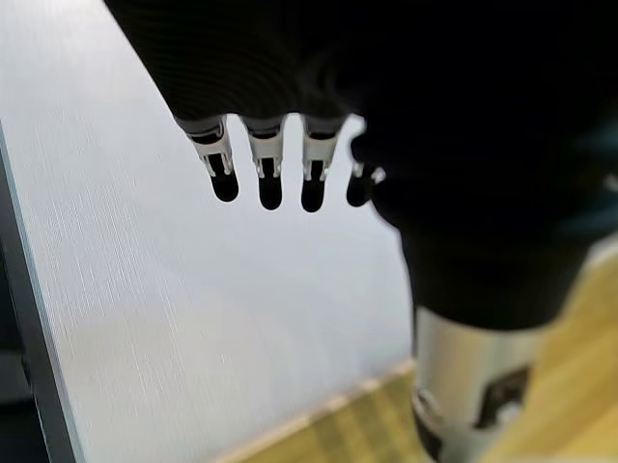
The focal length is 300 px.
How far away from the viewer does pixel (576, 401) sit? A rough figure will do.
17cm

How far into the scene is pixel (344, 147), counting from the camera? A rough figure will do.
24cm

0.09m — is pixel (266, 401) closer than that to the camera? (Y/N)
N

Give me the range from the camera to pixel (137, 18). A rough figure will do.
6cm

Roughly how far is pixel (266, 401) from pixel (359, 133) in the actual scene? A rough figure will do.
15cm

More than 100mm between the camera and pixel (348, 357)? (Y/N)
Y

